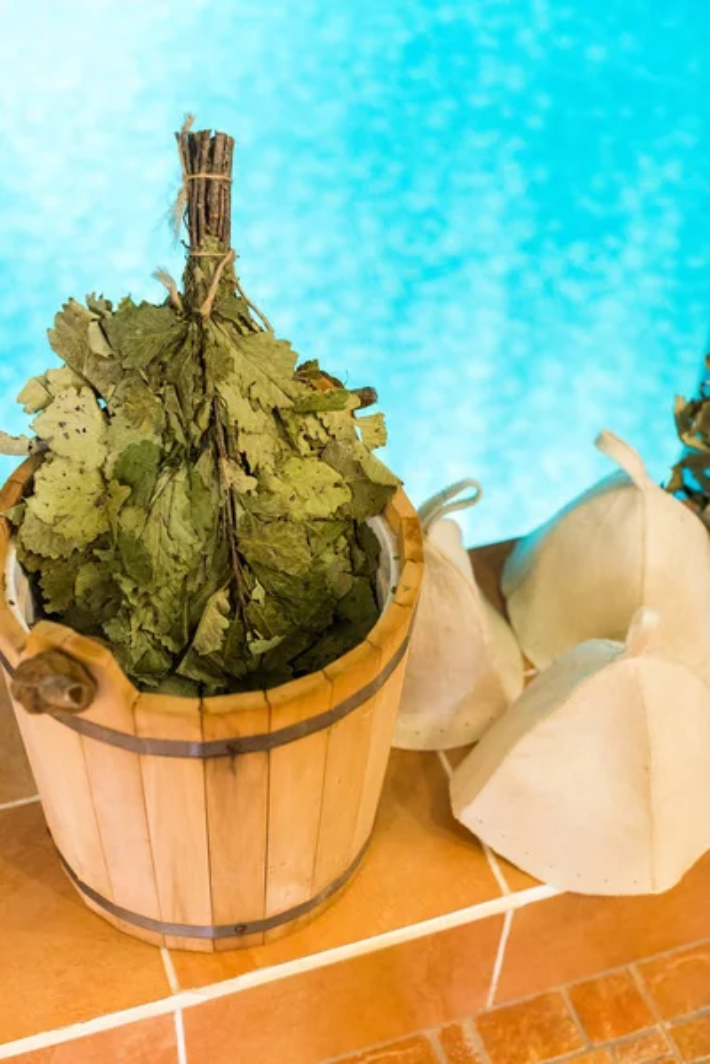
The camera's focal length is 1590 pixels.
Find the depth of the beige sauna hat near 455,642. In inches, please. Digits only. 58.8
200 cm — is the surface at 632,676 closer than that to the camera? yes
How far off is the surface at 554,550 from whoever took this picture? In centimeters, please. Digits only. 158.5
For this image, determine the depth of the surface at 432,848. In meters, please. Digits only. 1.470
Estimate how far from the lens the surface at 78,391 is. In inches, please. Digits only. 50.0
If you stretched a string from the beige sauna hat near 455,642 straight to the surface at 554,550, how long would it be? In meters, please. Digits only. 0.164
